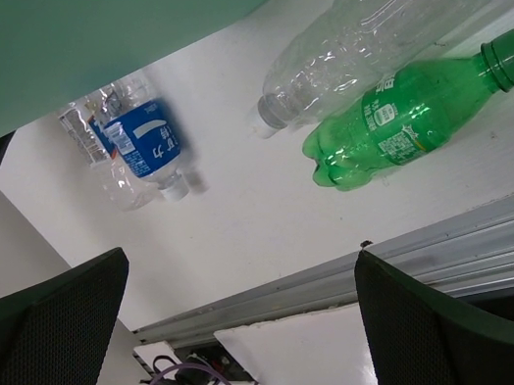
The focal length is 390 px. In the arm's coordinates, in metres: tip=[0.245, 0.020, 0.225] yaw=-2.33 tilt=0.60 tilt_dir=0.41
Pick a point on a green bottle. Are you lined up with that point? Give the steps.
Green bottle: at (409, 116)
Where the gripper would land, going straight down: (374, 111)
Error right in the image ~ 0.023 m
Error up in the image ~ 0.003 m
Image right, in the arm's axes = (cos(yaw), sin(yaw)) = (cos(-2.33), sin(-2.33)) = (-0.688, -0.725)
Image up, in the arm's axes = (-sin(yaw), cos(yaw)) = (0.725, -0.688)
Move = error right * image right + error up * image up = 0.023 * (-0.688, -0.725) + 0.003 * (0.725, -0.688) = (-0.014, -0.019) m
Goal = tip + move = (0.245, 0.020) + (-0.014, -0.019) = (0.231, 0.001) m
Distance to move = sqrt((-0.014)**2 + (-0.019)**2) = 0.024 m
Lined up (within 0.02 m)? 0.024 >= 0.02, so no
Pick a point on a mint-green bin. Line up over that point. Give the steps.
Mint-green bin: at (36, 38)
Where the gripper would land, going straight down: (374, 111)
Error right in the image ~ -0.065 m
Error up in the image ~ 0.074 m
Image right, in the arm's axes = (cos(yaw), sin(yaw)) = (cos(-2.33), sin(-2.33)) = (-0.688, -0.725)
Image up, in the arm's axes = (-sin(yaw), cos(yaw)) = (0.725, -0.688)
Move = error right * image right + error up * image up = -0.065 * (-0.688, -0.725) + 0.074 * (0.725, -0.688) = (0.098, -0.004) m
Goal = tip + move = (0.245, 0.020) + (0.098, -0.004) = (0.343, 0.016) m
Distance to move = sqrt(0.098**2 + (-0.004)**2) = 0.098 m
Lined up to begin with (within 0.02 m)? 0.098 >= 0.02, so no
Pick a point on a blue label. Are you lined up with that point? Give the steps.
Blue label: at (141, 133)
Where the gripper would land, going straight down: (374, 111)
Error right in the image ~ -0.241 m
Error up in the image ~ -0.085 m
Image right, in the arm's axes = (cos(yaw), sin(yaw)) = (cos(-2.33), sin(-2.33)) = (-0.688, -0.725)
Image up, in the arm's axes = (-sin(yaw), cos(yaw)) = (0.725, -0.688)
Move = error right * image right + error up * image up = -0.241 * (-0.688, -0.725) + (-0.085) * (0.725, -0.688) = (0.104, 0.233) m
Goal = tip + move = (0.245, 0.020) + (0.104, 0.233) = (0.349, 0.253) m
Distance to move = sqrt(0.104**2 + 0.233**2) = 0.255 m
Lined up (within 0.02 m)? 0.255 >= 0.02, so no
